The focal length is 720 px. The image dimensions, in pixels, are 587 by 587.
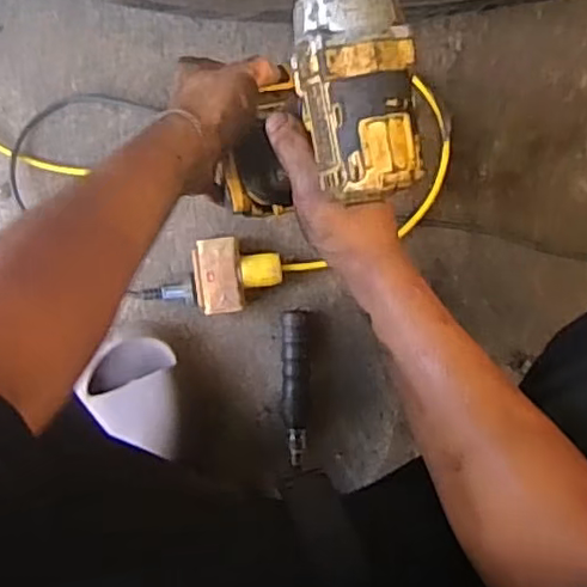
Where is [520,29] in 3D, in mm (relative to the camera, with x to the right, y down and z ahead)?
(242, -282, 775)

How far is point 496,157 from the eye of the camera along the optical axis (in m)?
0.782

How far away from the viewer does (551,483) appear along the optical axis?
39.6 centimetres

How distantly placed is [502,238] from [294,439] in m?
0.312

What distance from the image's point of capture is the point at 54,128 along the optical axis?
0.750 meters

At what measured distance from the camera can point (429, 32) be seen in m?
0.768

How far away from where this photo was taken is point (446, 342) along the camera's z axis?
438 millimetres

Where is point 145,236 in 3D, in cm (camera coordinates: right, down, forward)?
(-8.7, -3.3, 42.2)

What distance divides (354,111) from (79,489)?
24.4 cm

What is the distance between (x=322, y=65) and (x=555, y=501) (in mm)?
265

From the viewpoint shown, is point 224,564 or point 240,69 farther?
point 240,69

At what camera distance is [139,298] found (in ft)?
2.506

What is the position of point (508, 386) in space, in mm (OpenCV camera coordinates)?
(126, 55, 423)

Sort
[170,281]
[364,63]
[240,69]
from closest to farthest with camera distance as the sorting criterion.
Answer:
[364,63] → [240,69] → [170,281]

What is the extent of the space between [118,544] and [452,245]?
0.516 metres

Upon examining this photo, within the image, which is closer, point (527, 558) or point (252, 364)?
point (527, 558)

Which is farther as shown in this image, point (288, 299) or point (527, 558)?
point (288, 299)

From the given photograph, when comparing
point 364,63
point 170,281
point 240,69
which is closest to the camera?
point 364,63

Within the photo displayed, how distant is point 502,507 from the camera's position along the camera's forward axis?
0.400 meters

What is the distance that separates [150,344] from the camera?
72.5 centimetres

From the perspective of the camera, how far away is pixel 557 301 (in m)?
0.796

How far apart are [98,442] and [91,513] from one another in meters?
0.037

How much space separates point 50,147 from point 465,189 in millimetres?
441
